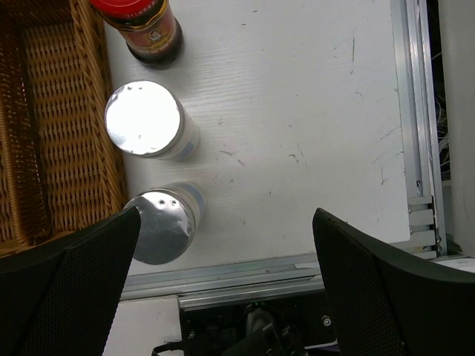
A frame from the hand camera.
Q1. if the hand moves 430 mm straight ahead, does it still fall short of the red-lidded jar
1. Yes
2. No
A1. 2.

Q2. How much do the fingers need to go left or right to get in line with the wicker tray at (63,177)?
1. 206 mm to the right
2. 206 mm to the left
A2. 2.

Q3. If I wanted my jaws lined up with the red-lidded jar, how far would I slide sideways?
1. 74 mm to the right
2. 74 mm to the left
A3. 2.

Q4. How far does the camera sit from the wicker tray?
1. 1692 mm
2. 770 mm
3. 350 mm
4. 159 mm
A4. 3.

